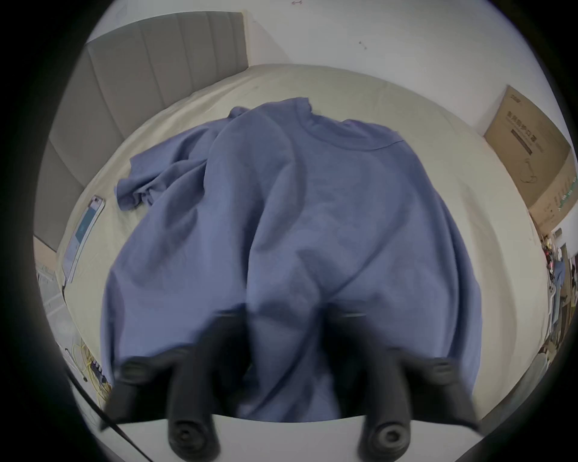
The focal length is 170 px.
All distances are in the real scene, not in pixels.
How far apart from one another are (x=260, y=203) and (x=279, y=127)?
126mm

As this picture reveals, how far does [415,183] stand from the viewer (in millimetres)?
159

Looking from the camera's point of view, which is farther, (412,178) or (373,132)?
(373,132)

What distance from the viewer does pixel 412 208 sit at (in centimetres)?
15.9

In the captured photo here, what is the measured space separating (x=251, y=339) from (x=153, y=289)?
0.094 m

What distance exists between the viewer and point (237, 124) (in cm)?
19.7

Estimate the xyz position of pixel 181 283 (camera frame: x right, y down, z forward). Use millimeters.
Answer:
(-86, 42, 116)

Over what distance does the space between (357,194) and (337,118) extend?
0.158 meters

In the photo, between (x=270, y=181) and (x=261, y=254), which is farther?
(x=270, y=181)

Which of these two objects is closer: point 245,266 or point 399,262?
point 245,266

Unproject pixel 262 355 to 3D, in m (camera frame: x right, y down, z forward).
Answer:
(-0.018, 0.083, 0.094)

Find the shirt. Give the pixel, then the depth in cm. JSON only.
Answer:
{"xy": [312, 204], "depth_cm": 17.6}

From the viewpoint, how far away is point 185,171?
0.163 metres

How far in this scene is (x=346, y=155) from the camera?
0.634 ft

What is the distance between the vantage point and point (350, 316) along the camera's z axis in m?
0.097

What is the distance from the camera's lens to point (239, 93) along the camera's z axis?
0.317m

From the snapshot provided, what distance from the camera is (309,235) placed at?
15.0cm

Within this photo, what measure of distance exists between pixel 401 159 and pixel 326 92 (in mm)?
285
